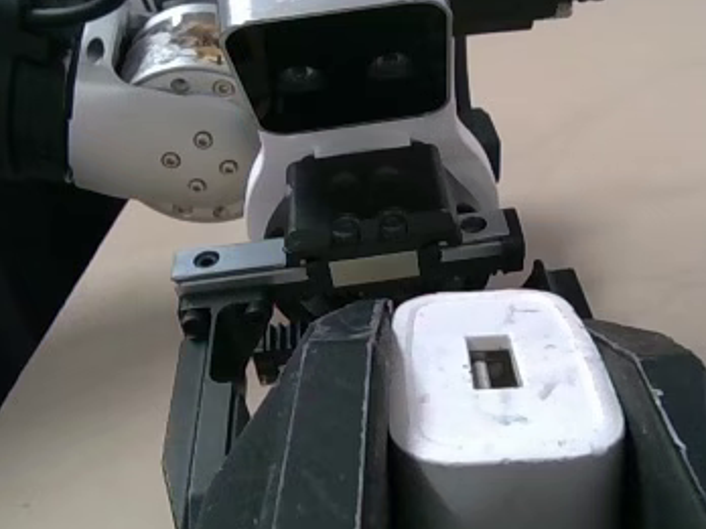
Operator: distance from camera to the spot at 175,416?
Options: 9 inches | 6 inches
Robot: 6 inches
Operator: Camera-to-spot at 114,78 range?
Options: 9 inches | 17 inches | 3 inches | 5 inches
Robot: 9 inches
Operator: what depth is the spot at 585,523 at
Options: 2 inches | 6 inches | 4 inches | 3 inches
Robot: 3 inches
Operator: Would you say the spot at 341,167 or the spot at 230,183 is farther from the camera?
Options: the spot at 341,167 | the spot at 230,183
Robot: the spot at 230,183
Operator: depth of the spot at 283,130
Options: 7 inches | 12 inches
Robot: 7 inches
